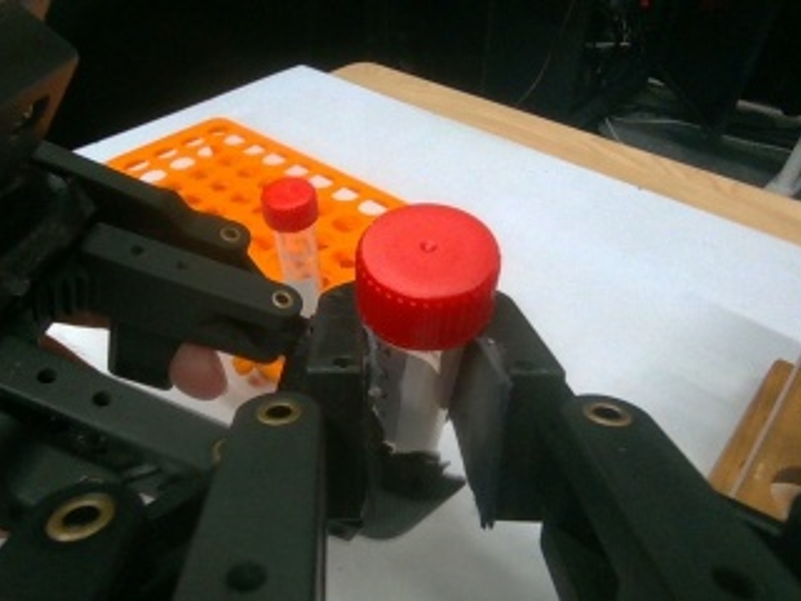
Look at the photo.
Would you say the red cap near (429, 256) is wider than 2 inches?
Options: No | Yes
No
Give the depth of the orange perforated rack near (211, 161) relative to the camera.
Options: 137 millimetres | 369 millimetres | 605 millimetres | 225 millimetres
369 millimetres
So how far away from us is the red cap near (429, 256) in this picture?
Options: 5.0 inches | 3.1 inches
3.1 inches
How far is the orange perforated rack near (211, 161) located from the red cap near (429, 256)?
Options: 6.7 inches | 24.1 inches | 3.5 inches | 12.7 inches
12.7 inches
